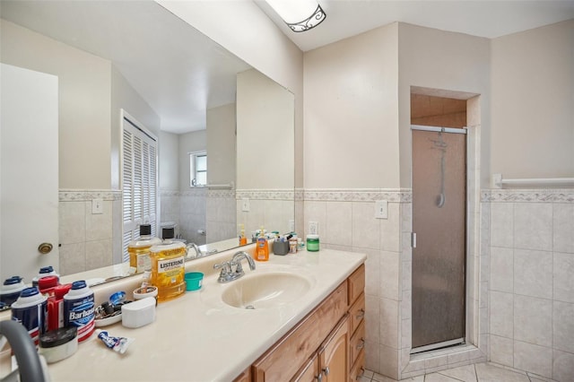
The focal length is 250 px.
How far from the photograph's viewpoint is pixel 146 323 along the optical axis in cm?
71

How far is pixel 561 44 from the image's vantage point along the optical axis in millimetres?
1610

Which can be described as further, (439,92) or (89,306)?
(439,92)

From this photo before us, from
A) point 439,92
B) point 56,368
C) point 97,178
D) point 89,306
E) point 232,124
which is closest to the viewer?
point 56,368

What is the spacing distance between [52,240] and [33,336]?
0.25 meters

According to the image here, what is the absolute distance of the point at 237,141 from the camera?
1.42 metres

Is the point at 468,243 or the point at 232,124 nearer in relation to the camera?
the point at 232,124

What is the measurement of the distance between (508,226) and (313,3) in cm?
190

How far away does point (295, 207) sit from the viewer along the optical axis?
184 cm

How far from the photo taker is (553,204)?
1597mm

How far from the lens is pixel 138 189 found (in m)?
0.94

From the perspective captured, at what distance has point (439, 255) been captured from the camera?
6.05 feet

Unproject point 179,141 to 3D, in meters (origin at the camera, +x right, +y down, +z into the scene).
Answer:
(-0.48, -0.22, 1.11)

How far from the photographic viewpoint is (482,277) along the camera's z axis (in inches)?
69.5

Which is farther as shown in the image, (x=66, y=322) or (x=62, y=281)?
(x=62, y=281)

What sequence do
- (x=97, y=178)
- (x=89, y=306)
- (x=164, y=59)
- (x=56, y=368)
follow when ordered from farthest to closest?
(x=164, y=59), (x=97, y=178), (x=89, y=306), (x=56, y=368)

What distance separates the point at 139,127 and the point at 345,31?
1.48 m

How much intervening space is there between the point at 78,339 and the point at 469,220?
2209 millimetres

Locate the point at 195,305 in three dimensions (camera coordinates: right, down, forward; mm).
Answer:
(-307, 385, 839)

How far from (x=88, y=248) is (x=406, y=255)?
5.52 ft

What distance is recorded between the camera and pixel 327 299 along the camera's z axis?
3.42 ft

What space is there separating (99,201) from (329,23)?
1640 millimetres

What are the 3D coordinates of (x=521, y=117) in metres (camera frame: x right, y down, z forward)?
(1.59, -0.50, 1.69)
